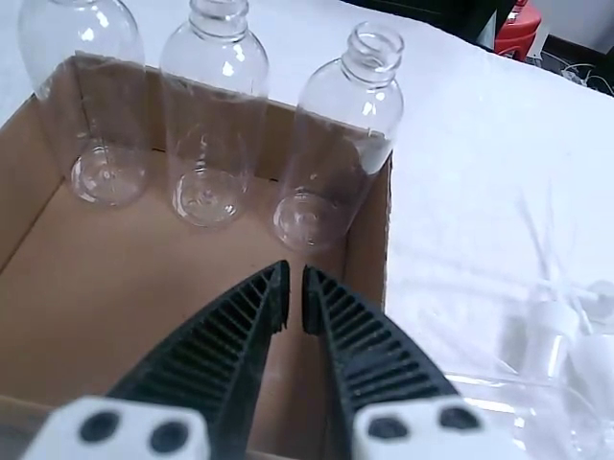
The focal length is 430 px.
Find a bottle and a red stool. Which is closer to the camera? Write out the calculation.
Bottle: pixel (348, 114), depth: about 16.3 cm
Red stool: pixel (516, 34), depth: about 119.9 cm
Compare the depths: 16.3 < 119.9
Answer: bottle
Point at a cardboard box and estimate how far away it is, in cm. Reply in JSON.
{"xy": [99, 282], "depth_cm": 20.1}
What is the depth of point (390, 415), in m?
0.08
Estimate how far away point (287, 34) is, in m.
0.38
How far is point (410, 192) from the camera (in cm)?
29.4
